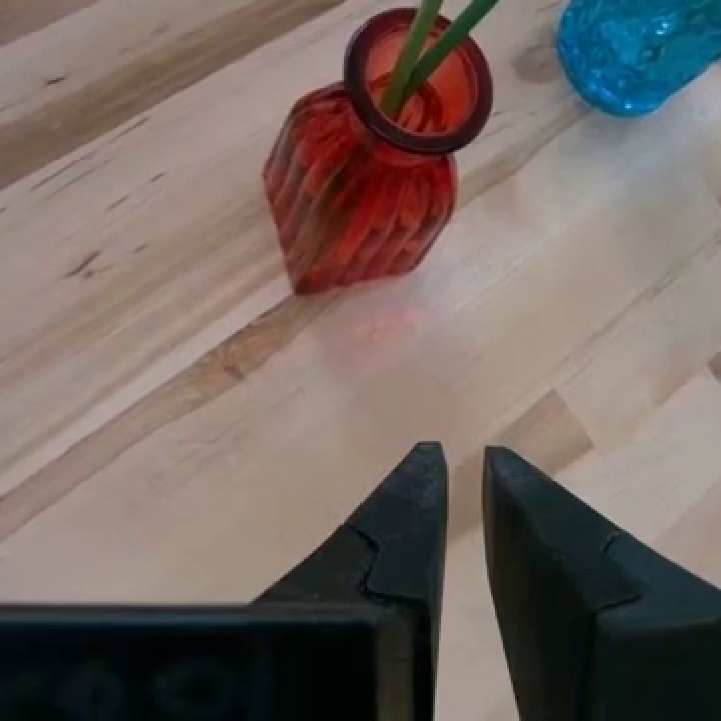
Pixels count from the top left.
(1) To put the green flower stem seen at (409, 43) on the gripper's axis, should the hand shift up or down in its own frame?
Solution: up
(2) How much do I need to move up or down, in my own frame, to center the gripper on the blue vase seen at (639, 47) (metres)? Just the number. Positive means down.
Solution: -0.087
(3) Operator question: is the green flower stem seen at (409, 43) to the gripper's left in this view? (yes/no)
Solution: yes
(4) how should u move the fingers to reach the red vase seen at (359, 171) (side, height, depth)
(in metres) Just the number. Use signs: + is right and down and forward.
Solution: [-0.025, -0.045, +0.088]
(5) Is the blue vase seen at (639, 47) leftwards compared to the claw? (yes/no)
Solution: no
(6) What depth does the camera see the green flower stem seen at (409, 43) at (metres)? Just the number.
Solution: 0.158
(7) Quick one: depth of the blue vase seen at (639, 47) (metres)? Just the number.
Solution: 0.257
